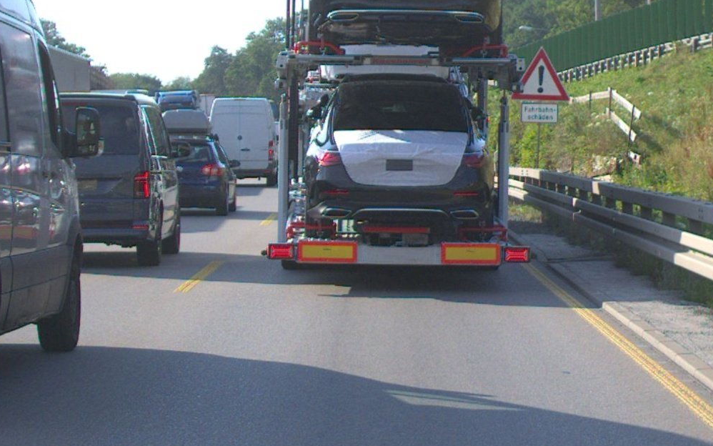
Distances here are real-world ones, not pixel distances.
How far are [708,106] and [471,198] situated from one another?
2966 centimetres

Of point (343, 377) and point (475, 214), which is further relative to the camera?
point (475, 214)

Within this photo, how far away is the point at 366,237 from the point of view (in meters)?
24.5

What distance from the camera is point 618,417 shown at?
525 inches

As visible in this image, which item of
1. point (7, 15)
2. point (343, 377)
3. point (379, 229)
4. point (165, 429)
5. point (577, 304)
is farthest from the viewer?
point (379, 229)

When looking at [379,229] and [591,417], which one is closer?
[591,417]

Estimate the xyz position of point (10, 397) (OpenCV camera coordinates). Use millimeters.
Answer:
(-1985, 992, 14093)

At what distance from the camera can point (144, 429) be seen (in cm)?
1265

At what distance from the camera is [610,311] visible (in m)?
21.0

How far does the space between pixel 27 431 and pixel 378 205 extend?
418 inches

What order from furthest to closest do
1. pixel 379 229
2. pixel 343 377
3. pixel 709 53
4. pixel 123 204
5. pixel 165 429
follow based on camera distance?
pixel 709 53, pixel 123 204, pixel 379 229, pixel 343 377, pixel 165 429

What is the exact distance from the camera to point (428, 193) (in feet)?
81.1

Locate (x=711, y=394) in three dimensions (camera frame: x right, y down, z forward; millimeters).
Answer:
(2106, 1008, 14507)

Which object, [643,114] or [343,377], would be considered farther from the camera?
[643,114]

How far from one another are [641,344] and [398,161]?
5416 millimetres

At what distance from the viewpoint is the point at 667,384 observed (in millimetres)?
15064

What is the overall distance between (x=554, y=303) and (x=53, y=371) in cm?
781

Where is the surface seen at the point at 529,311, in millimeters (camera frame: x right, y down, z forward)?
(1489, 754, 21097)

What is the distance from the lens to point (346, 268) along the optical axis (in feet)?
75.9

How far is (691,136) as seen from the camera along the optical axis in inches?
1926

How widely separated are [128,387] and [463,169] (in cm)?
864

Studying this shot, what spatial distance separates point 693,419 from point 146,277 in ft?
43.9

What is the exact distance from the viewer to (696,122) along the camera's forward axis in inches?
1957
